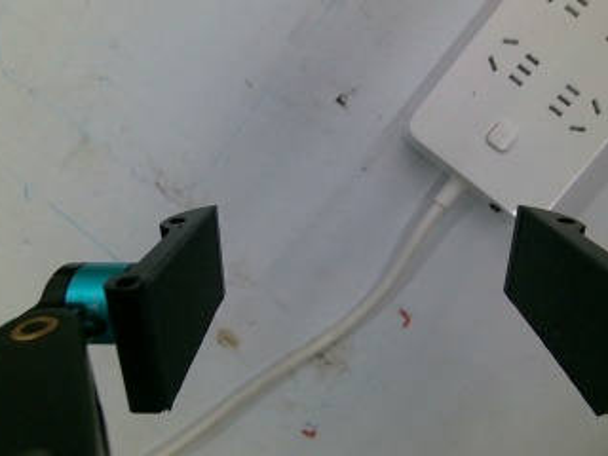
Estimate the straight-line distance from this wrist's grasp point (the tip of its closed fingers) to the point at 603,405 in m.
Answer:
0.06

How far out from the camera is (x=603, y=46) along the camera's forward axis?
194 millimetres

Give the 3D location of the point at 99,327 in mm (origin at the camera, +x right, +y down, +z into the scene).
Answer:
(-38, 19, 80)

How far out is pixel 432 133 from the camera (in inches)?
8.23

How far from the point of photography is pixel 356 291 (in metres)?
0.25

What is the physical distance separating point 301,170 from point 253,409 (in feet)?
0.51

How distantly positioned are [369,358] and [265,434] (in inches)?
3.36

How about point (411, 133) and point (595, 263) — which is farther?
point (411, 133)

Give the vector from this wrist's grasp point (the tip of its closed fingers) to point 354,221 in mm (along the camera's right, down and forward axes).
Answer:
(14, -6, 137)

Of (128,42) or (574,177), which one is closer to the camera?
(574,177)

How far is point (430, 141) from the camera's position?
0.688 feet

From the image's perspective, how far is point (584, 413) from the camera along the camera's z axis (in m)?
0.23

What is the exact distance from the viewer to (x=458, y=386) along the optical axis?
244 mm

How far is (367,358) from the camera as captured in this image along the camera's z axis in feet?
0.83

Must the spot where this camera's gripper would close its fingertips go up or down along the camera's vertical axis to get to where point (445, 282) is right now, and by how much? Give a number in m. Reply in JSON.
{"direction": "down", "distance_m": 0.030}

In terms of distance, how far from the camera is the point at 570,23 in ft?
0.64

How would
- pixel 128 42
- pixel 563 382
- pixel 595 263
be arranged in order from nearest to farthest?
pixel 595 263 < pixel 563 382 < pixel 128 42

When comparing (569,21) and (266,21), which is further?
(266,21)

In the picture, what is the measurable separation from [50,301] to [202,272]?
3.0 cm

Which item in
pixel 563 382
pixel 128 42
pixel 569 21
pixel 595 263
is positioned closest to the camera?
pixel 595 263

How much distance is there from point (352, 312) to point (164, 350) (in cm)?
18.1

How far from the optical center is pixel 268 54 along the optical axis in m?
0.25

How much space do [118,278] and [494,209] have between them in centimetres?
19.9

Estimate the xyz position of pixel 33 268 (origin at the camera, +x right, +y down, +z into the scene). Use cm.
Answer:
(-18.2, 2.8, 28.7)

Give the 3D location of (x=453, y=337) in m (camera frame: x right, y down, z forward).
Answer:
(0.090, 0.066, 0.242)

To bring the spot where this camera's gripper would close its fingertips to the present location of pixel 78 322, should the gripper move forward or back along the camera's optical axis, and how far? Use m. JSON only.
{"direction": "back", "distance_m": 0.041}

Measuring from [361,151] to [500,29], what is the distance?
0.311 ft
